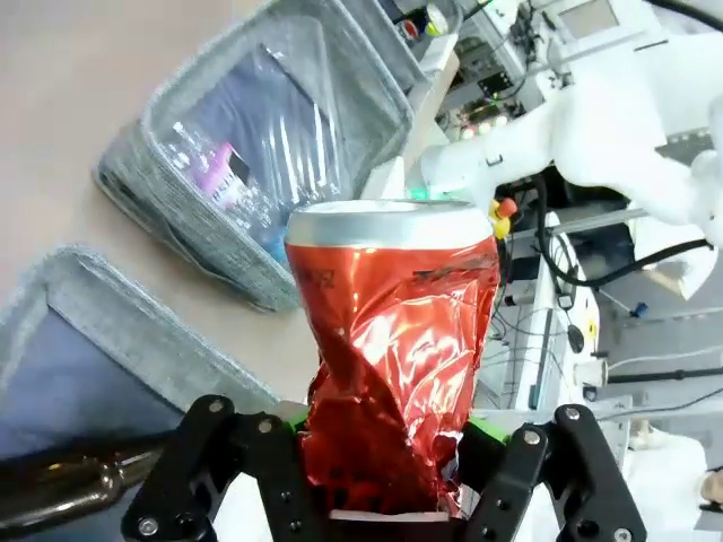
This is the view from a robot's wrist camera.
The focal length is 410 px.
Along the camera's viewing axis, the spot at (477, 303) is 0.10 meters out.
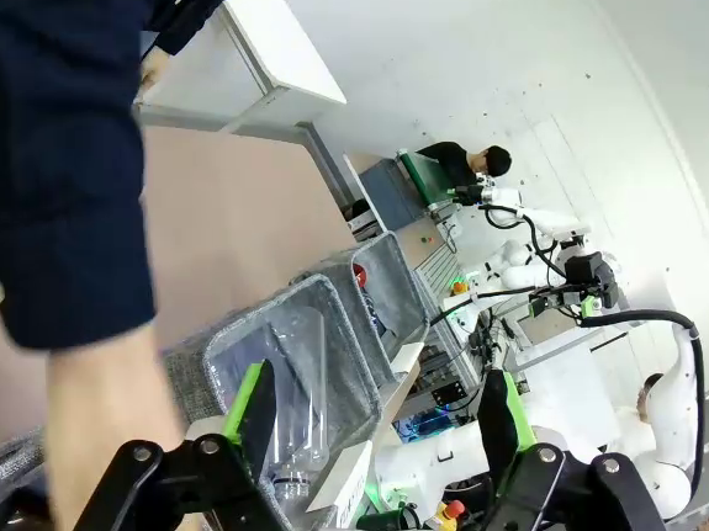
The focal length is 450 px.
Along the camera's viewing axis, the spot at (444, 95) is 2.61 meters out.
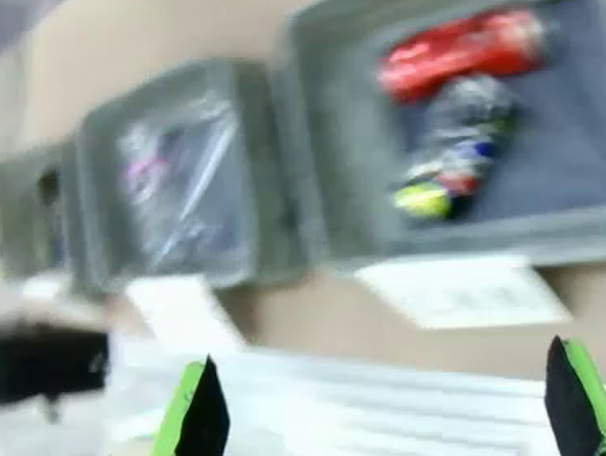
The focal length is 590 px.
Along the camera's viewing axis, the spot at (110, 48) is 0.89 meters out.
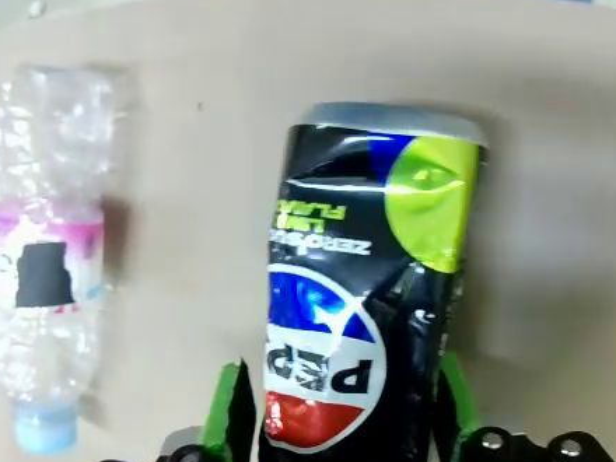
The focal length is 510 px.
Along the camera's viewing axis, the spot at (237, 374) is 0.14 meters out.
